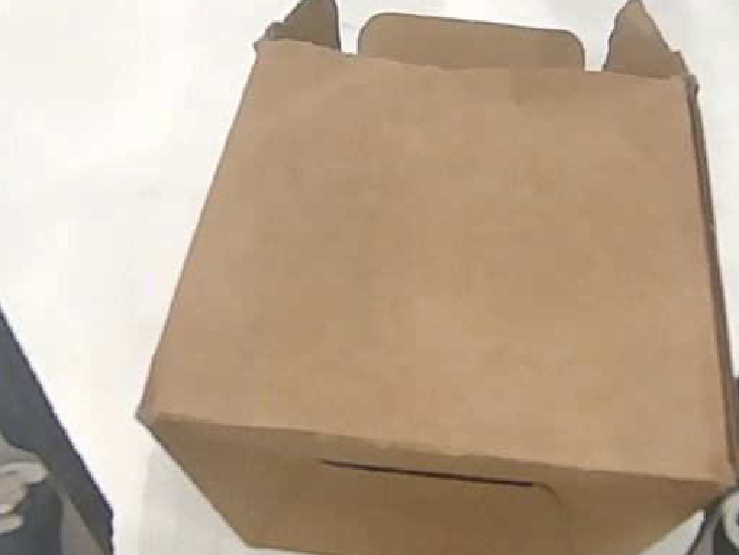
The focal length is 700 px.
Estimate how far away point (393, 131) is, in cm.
11.9
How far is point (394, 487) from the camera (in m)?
0.10
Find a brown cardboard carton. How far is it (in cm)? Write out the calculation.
Location: (439, 286)
Edges: (183, 267), (723, 302)
Span in pixels = sqrt((723 - 183)**2 + (302 - 267)**2) = 541 px
Physical span ~ 8.0 cm
Depth = focal length * physical span / span in pixels = 700 * 8.0 / 541 = 10.4 cm
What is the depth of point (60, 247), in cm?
20.8
